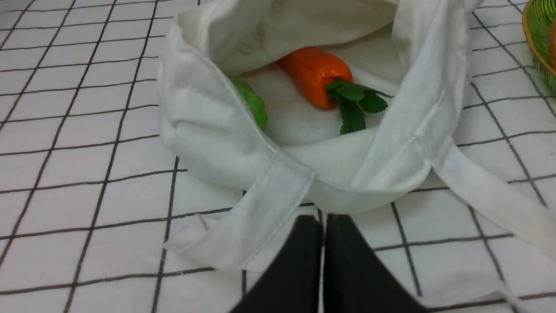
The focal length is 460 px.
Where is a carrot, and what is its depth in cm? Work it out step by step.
Pixel: (314, 67)
Endpoints: (299, 90), (336, 57)
Size in the image = √((336 − 299)² + (90 − 57)²) = 50 px
Actual size ≈ 4.0 cm
Distance from the camera = focal length × actual size ÷ size in the image = 460 × 4.0 ÷ 50 = 36.8 cm
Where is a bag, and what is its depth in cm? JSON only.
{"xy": [374, 1], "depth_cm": 35.2}
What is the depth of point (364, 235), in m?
0.27
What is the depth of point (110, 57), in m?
0.43
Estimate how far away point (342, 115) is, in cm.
33.5
